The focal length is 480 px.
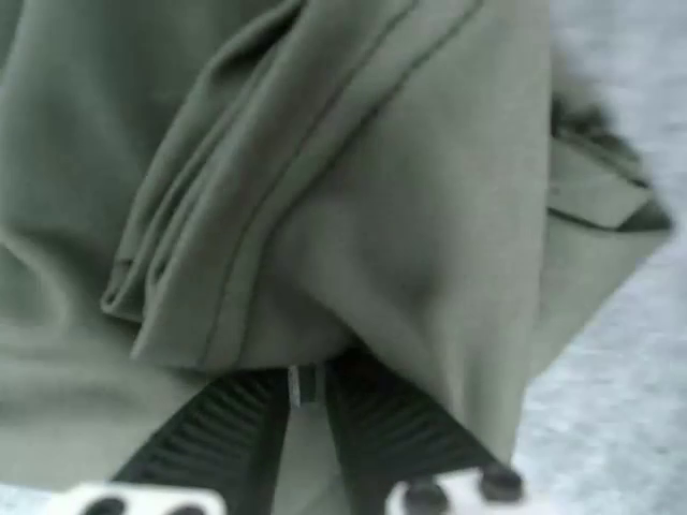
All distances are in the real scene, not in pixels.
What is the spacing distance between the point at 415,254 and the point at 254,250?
3.7cm

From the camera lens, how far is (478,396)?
0.124 m

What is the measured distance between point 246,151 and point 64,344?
0.068 m

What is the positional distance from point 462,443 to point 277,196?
0.061m

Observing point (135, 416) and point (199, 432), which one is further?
point (135, 416)

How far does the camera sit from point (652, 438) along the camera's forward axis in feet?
0.478

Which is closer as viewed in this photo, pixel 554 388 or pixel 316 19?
pixel 316 19

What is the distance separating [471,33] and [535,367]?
8.4cm

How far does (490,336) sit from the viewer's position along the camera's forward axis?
4.65 inches

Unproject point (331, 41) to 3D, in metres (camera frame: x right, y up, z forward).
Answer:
(-0.002, 0.040, 0.089)

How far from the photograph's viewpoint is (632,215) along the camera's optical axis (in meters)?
0.109

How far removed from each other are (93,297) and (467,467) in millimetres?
90

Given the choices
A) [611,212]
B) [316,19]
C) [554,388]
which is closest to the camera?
[316,19]

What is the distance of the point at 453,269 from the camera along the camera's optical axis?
11.2 centimetres

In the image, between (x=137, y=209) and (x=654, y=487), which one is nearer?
(x=137, y=209)

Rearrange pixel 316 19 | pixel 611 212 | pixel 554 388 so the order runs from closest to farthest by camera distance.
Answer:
1. pixel 316 19
2. pixel 611 212
3. pixel 554 388

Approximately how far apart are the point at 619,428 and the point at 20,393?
0.167m

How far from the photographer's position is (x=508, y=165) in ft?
0.335

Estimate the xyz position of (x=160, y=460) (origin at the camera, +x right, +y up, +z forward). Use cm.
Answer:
(-3.2, -3.5, 8.4)

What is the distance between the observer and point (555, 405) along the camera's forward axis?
14.0 cm

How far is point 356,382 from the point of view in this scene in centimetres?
11.0

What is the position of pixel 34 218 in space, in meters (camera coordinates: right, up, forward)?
(-0.067, 0.009, 0.106)

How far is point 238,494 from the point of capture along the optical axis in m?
0.078
